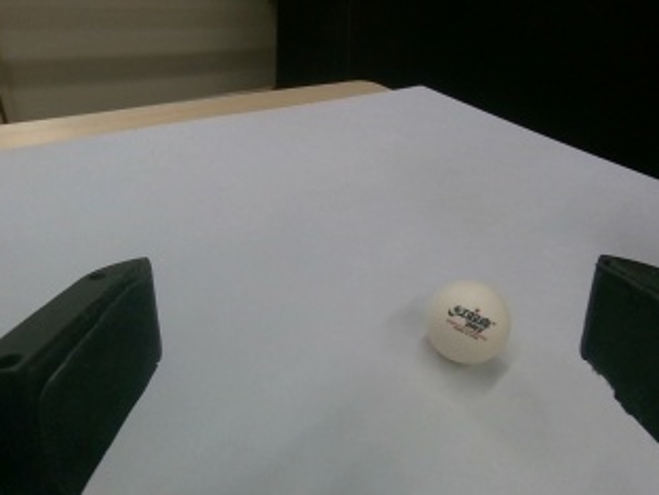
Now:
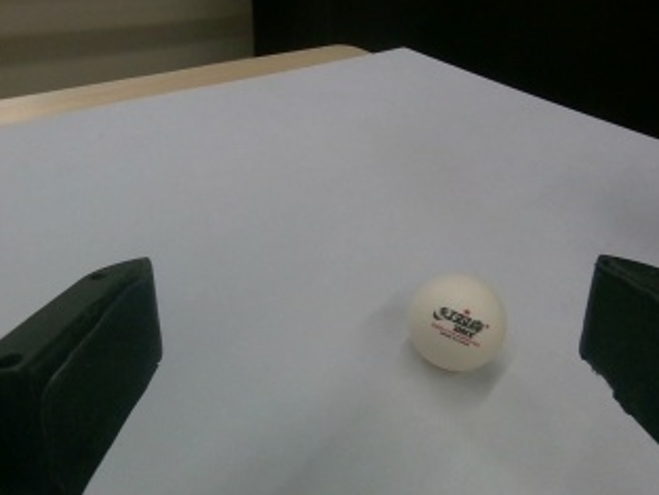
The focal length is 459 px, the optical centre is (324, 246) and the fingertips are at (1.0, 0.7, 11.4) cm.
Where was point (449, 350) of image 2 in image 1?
[460, 343]
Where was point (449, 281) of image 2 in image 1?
[461, 285]
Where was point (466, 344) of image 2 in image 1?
[475, 337]
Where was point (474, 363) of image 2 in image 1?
[482, 356]
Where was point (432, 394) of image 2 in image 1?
[443, 385]
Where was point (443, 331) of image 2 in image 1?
[456, 326]
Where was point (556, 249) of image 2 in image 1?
[559, 268]
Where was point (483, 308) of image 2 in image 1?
[491, 308]
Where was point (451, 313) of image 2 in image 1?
[464, 311]
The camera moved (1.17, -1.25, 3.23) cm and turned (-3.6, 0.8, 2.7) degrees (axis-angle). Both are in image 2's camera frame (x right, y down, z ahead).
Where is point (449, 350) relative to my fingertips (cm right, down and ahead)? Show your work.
Same point in image 1: (460, 343)
Lens distortion: small
Corrected for the turn = (460, 343) rotated by (3.6, -0.8, -2.7) degrees = (455, 307)
Parallax in y = 307 − 350 = -43 px
Pixels from centre = 307 − 246 = 61 px
Depth = (focal length × move down − pixels from centre × move ahead) ÷ parallax = (459 × (-1.25) − 61 × 3.23) ÷ (-43) = (-573.75 − 197.03) ÷ (-43) = -770.78 ÷ (-43) = 17.9 cm
Right of the camera = (x − centre x) × depth ÷ focal length = (449 − 324) × 17.9 ÷ 459 = 4.9 cm
Down from the camera = (y − centre y) × depth ÷ focal length = (350 − 246) × 17.9 ÷ 459 = 4.1 cm
Offset = (right, down, depth) − fingertips = (4.9, 4.1, 17.9) − (1.0, 0.7, 11.4) = (3.9, 3.4, 6.5) cm
Would the fingertips close on that exact spot? no
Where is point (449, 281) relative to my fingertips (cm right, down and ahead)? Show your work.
Same point in image 1: (461, 285)
Lens distortion: small
Corrected for the turn = (461, 285) rotated by (3.6, -0.8, -2.7) degrees = (455, 250)
Parallax in y = 250 − 281 = -31 px
Pixels from centre = 250 − 246 = 4 px
Depth = (focal length × move down − pixels from centre × move ahead) ÷ parallax = (459 × (-1.25) − 4 × 3.23) ÷ (-31) = (-573.75 − 12.92) ÷ (-31) = -586.67 ÷ (-31) = 18.9 cm
Right of the camera = (x − centre x) × depth ÷ focal length = (449 − 324) × 18.9 ÷ 459 = 5.1 cm
Down from the camera = (y − centre y) × depth ÷ focal length = (281 − 246) × 18.9 ÷ 459 = 1.4 cm
Offset = (right, down, depth) − fingertips = (5.1, 1.4, 18.9) − (1.0, 0.7, 11.4) = (4.1, 0.7, 7.5) cm
Would the fingertips close on that exact spot? no
